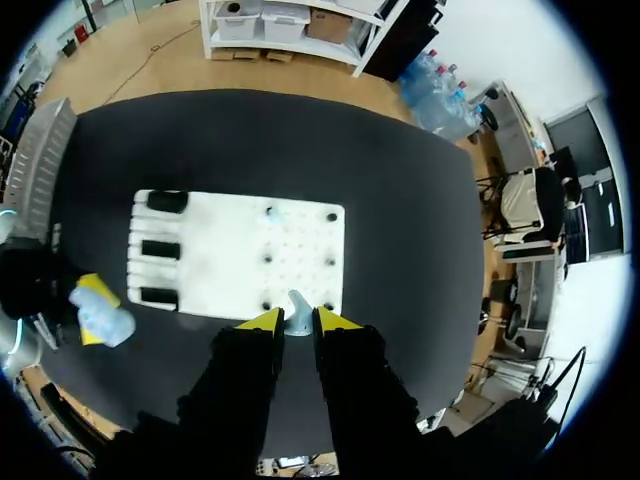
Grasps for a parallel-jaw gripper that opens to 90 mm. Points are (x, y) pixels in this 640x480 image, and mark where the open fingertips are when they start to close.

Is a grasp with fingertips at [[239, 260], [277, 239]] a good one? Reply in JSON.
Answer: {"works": false, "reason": "misses"}

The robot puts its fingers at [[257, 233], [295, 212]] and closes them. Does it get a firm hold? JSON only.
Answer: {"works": true}

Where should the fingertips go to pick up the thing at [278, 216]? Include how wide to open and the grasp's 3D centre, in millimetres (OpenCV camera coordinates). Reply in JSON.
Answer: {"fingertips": [[264, 228], [284, 209]], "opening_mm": 34, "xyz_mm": [-40, -18, 255]}

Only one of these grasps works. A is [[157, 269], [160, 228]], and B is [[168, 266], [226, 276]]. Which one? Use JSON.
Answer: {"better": "A", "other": "misses"}

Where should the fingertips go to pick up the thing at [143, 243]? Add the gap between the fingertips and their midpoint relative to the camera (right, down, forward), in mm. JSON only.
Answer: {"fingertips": [[162, 266], [165, 233]], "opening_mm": 42, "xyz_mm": [-179, 21, 220]}

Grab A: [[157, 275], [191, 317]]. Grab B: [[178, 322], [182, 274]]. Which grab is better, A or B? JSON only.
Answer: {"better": "B", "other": "slips"}

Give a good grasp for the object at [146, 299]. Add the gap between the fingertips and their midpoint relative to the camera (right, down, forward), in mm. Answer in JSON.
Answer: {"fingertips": [[163, 310], [164, 279]], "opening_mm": 41, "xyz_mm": [-180, 78, 214]}

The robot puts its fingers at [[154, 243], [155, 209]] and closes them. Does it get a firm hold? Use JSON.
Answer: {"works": false, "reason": "finger_hits_object"}

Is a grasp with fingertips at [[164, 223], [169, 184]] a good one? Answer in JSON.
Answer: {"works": true}

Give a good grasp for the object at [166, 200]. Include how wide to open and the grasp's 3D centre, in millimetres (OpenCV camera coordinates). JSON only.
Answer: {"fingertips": [[168, 222], [176, 186]], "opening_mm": 48, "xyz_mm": [-170, -37, 226]}

